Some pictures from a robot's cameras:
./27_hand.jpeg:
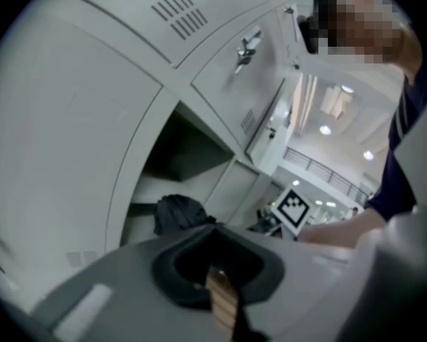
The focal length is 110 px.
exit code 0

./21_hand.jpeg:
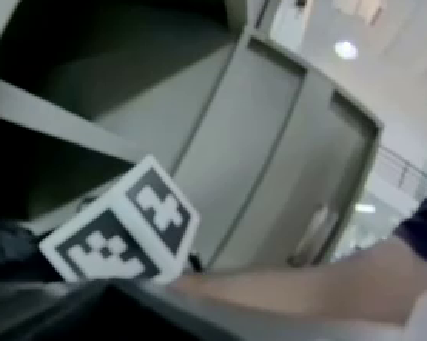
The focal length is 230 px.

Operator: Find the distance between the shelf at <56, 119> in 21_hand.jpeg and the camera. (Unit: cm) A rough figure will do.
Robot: 13 cm.
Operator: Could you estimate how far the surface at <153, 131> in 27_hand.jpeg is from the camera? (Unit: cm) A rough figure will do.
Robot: 13 cm.
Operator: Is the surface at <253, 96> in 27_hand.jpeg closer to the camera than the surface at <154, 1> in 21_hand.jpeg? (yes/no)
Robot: Yes.
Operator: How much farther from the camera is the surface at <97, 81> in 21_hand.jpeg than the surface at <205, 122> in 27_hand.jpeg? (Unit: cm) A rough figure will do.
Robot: 13 cm.
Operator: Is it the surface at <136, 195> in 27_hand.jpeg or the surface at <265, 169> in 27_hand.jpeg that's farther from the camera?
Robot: The surface at <265, 169> in 27_hand.jpeg.
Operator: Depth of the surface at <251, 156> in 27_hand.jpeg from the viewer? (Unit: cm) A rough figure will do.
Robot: 39 cm.
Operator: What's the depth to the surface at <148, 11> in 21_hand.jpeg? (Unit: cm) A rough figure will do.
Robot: 32 cm.
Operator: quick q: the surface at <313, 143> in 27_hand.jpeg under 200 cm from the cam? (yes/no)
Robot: No.
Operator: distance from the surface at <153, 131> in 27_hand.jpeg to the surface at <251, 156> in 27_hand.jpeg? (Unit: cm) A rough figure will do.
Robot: 34 cm.
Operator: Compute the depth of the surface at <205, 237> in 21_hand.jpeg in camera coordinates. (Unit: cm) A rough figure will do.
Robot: 30 cm.
